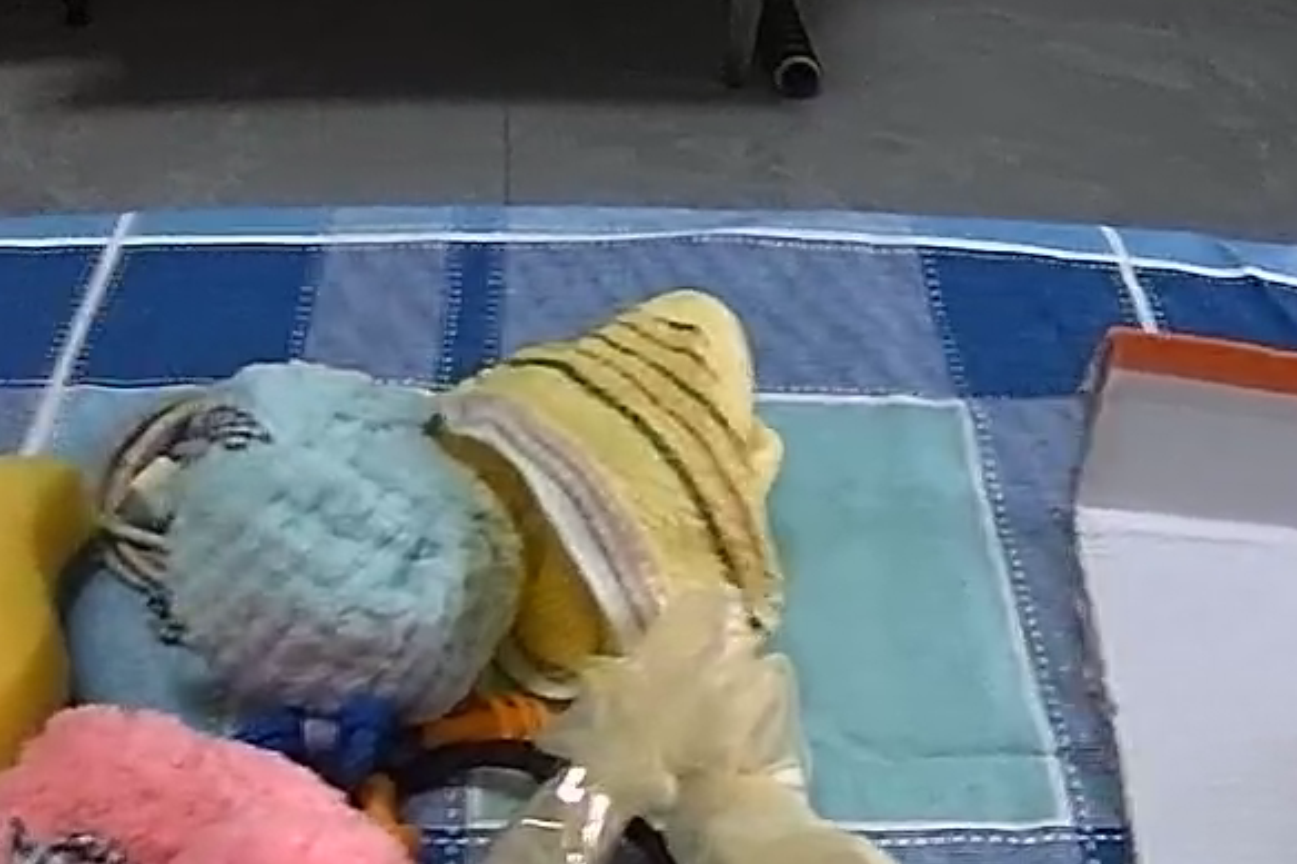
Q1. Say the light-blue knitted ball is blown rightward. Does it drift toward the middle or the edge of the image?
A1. the middle

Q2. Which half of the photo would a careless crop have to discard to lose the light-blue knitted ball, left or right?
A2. left

